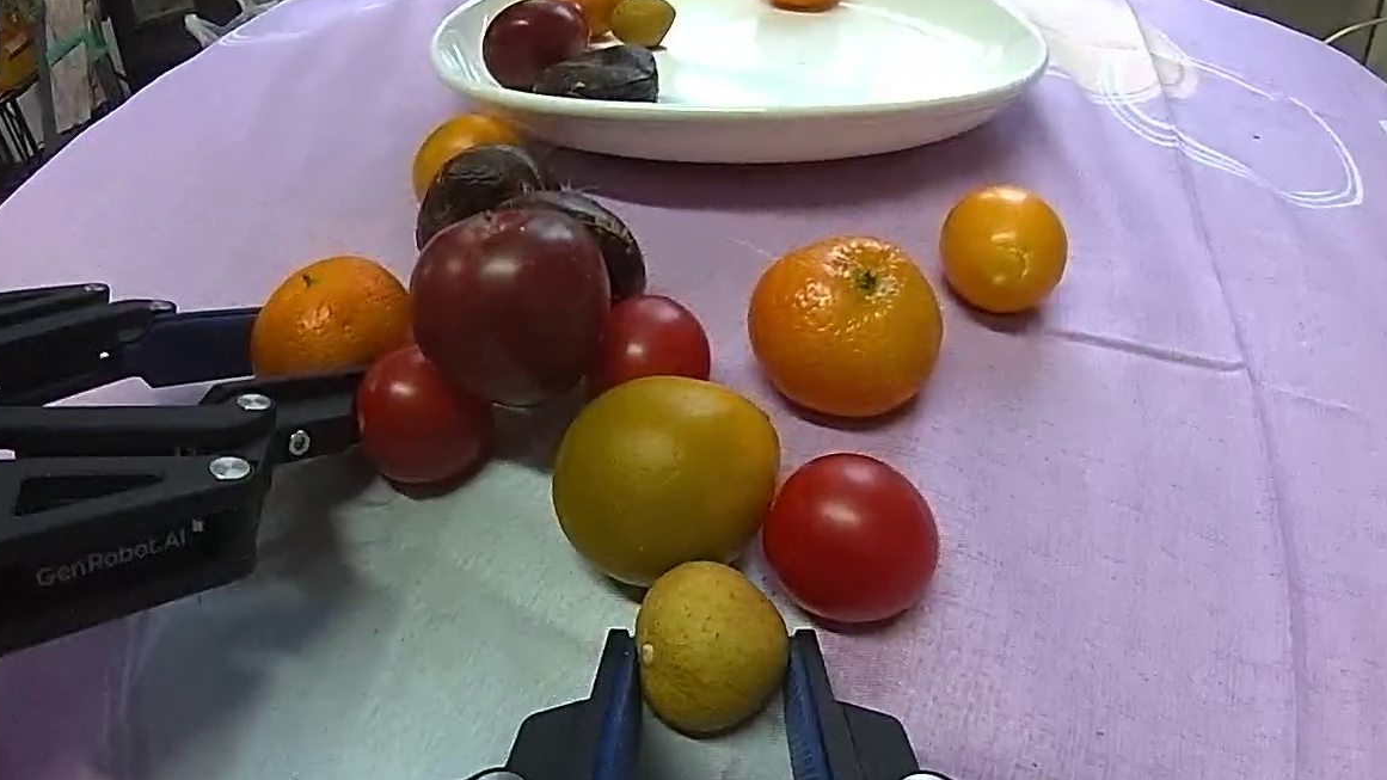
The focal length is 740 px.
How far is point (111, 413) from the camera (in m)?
0.093
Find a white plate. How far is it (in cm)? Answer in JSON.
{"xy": [919, 55], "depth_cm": 28.5}
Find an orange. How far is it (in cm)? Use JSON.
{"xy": [845, 319], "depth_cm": 14.7}
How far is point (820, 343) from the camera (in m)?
0.149
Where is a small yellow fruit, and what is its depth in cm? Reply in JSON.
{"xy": [712, 643], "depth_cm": 10.8}
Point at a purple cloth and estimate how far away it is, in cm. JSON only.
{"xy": [1296, 578], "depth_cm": 13.0}
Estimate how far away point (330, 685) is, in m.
0.126
